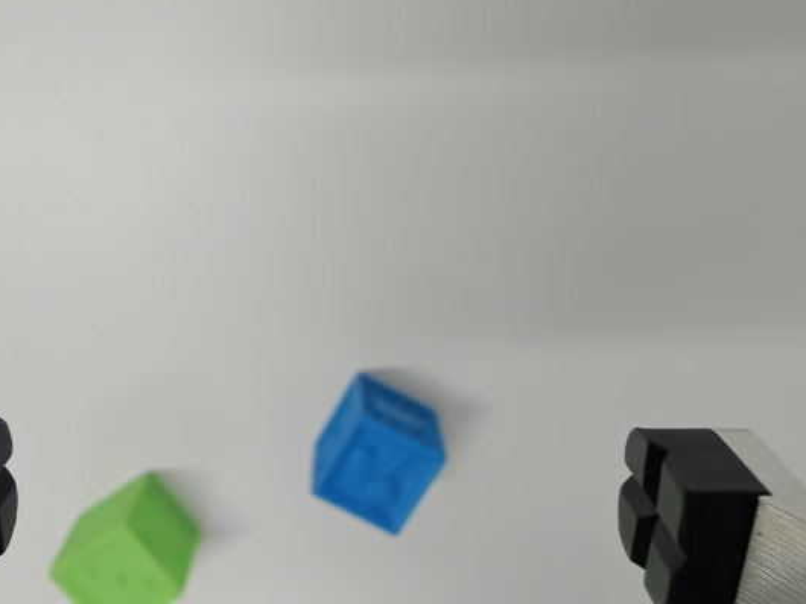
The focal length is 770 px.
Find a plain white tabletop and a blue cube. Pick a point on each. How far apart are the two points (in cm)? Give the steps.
Plain white tabletop: pixel (323, 102), depth ≈ 41.2 cm
Blue cube: pixel (379, 454), depth ≈ 40.8 cm
Gap across the image ≈ 18.9 cm
Depth gap = 41.2 - 40.8 = 0.4 cm
Distance = √(gap across the image² + depth gap²) = √(18.9² + 0.4²) = 18.9 cm
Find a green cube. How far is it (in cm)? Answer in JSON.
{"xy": [125, 543], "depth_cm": 41.6}
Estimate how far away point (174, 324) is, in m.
0.444
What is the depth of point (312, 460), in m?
0.463
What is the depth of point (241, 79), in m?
0.410
